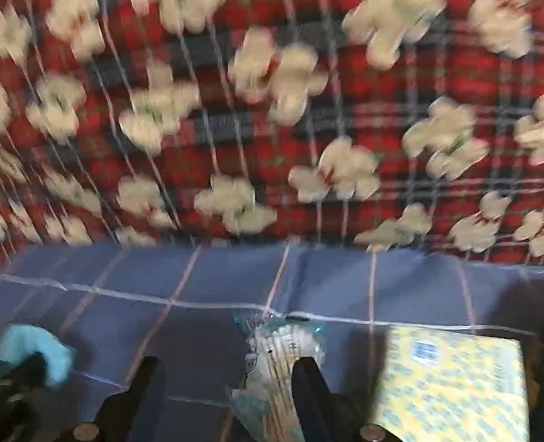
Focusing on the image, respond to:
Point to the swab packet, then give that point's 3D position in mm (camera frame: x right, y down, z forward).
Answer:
[273, 396], at (3, 100, 182)

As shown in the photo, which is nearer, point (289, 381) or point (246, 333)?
point (289, 381)

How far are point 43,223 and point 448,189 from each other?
496mm

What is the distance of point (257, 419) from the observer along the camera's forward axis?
170mm

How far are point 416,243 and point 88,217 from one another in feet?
1.233

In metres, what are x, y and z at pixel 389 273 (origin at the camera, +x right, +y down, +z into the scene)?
(0.111, 0.046, 0.309)

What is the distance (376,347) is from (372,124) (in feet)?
0.567

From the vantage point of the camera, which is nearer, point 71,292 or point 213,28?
point 213,28

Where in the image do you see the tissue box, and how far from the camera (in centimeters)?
(454, 396), 14.4 centimeters

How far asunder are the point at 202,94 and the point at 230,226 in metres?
0.137

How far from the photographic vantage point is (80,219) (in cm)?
39.1

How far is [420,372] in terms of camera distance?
161 millimetres

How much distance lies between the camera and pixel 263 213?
33.2cm

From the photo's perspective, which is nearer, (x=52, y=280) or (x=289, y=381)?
(x=289, y=381)

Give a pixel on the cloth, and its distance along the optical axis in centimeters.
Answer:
(31,348), 17.0 centimeters

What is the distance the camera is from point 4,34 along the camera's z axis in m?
0.235

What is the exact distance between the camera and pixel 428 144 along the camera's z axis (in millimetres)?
267

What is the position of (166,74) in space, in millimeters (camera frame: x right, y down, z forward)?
(-81, -123, 257)

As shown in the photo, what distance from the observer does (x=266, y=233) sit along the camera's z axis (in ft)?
1.136

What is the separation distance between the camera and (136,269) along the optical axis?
34.4cm
